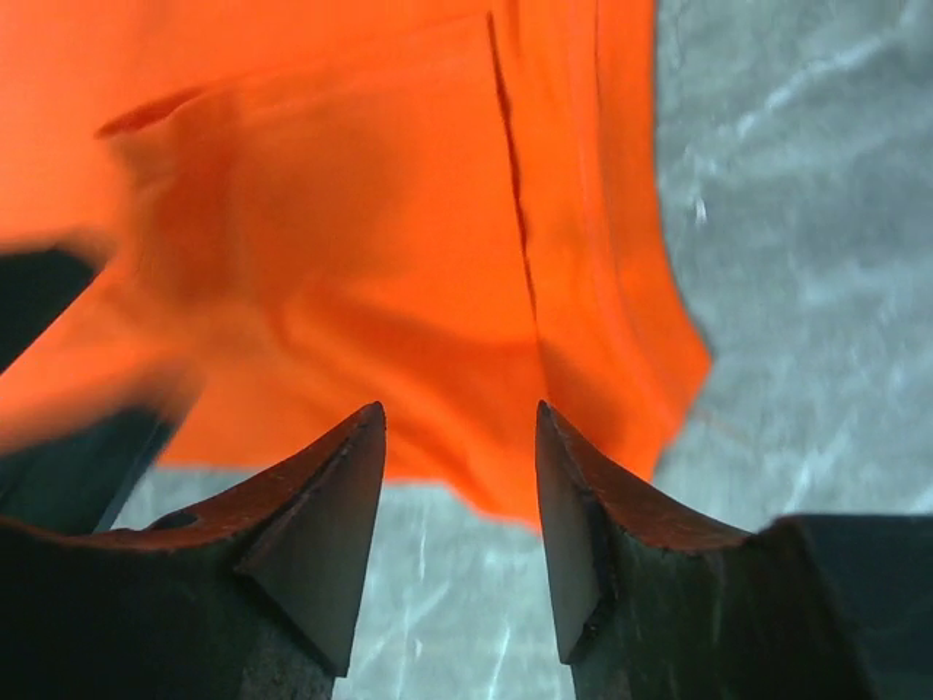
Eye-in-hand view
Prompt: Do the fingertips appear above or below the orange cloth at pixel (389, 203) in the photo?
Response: below

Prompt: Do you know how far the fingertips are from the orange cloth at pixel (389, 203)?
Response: 10.8 cm

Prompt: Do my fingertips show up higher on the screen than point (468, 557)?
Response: yes

